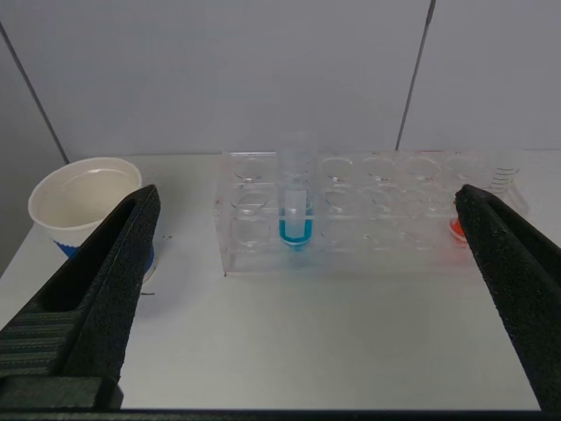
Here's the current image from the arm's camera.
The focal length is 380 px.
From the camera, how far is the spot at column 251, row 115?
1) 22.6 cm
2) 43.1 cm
2) 43.1 cm
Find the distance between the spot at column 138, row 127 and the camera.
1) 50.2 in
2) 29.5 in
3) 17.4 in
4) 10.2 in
3) 17.4 in
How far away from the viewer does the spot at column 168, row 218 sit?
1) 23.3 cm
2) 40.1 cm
2) 40.1 cm
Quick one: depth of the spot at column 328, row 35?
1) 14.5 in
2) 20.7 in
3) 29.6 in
1) 14.5 in
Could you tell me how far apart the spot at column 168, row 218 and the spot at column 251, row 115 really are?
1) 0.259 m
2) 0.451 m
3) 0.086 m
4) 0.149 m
4) 0.149 m
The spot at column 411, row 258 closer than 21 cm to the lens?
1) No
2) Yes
1) No
